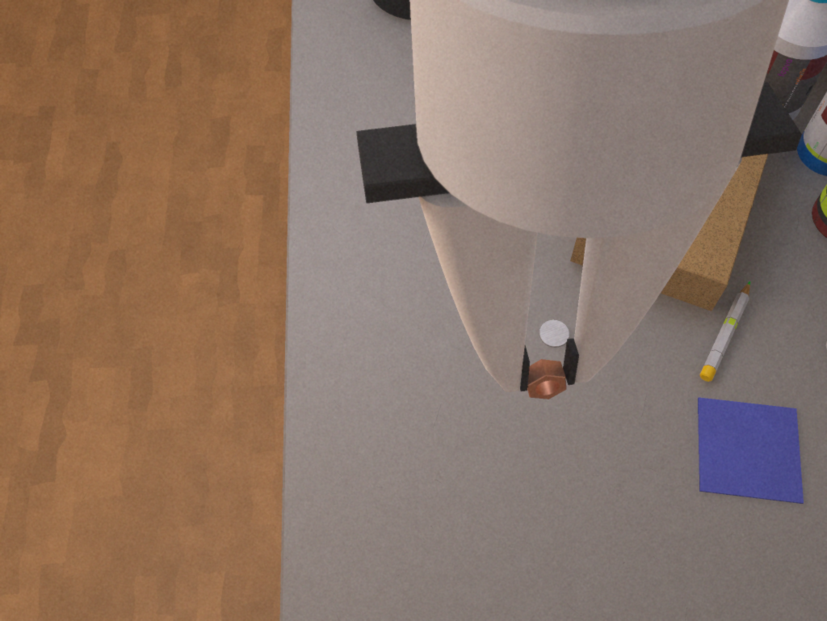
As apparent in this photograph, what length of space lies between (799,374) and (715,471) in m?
0.104

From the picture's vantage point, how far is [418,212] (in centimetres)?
72.0

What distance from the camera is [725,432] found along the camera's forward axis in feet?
2.054

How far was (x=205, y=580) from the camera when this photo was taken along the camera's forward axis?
1303mm

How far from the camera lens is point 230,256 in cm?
156.3

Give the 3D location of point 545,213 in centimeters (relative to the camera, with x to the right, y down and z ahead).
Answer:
(2.8, -2.1, 18.7)

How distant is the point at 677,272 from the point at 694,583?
218 millimetres

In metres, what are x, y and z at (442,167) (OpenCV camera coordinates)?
(0.006, -0.032, 0.199)

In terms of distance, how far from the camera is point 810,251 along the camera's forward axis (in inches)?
27.44

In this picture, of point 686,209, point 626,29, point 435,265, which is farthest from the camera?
point 435,265

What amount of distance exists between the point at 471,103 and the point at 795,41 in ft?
1.945

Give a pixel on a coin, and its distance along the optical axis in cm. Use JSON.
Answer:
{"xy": [554, 333], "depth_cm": 66.4}

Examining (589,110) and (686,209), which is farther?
(686,209)

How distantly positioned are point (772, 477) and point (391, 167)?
0.496 meters

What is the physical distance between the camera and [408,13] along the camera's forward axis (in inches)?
31.80

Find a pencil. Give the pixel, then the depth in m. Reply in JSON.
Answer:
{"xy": [725, 334], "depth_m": 0.654}

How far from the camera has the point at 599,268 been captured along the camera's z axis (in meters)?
0.247

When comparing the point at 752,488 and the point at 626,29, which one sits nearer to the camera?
the point at 626,29

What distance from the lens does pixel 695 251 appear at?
0.650 m
